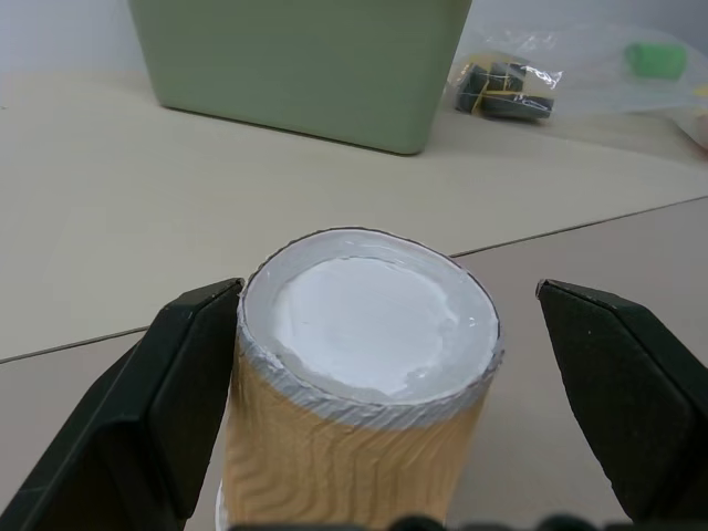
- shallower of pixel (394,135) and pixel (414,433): pixel (414,433)
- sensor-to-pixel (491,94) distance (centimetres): 45.2
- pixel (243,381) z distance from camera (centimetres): 7.9
